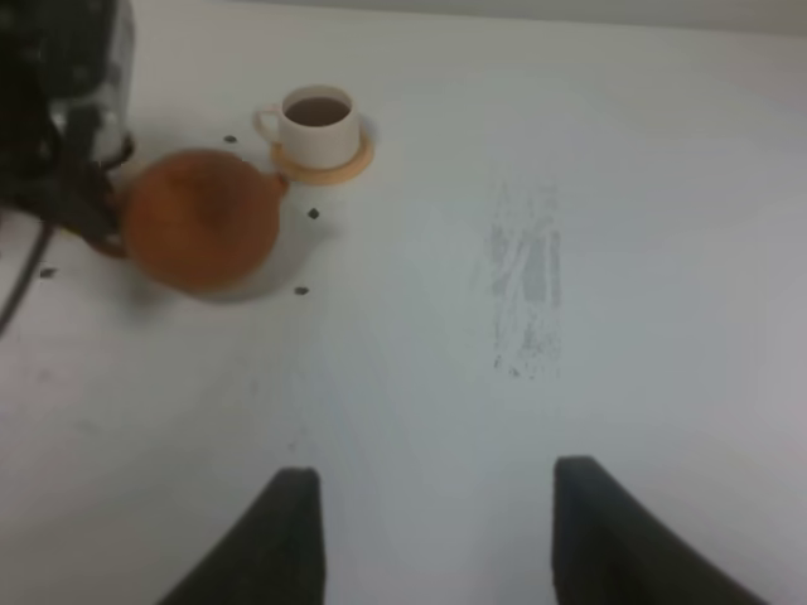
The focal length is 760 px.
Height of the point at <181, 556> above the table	0 mm.
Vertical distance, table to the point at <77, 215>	89 mm.
